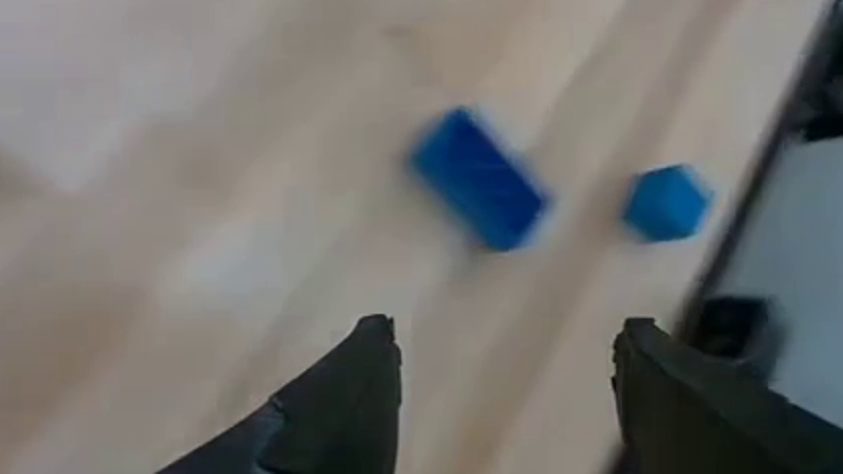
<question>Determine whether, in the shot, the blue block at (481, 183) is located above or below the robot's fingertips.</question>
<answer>Above.</answer>
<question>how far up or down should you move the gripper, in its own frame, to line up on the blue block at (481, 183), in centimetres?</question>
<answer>Down by 2.7 centimetres.</answer>
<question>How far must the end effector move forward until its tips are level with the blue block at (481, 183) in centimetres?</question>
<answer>Approximately 19.3 centimetres.</answer>
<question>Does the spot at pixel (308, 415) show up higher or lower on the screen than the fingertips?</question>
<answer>Lower.</answer>
